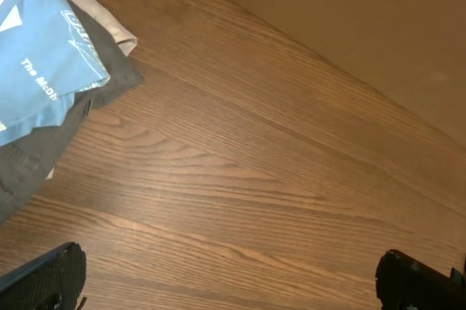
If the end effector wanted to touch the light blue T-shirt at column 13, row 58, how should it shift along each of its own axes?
Left: 0.206 m, up: 0.024 m, forward: 0.225 m.
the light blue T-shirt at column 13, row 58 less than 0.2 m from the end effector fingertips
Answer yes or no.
No.
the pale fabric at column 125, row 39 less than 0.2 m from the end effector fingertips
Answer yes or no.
No.
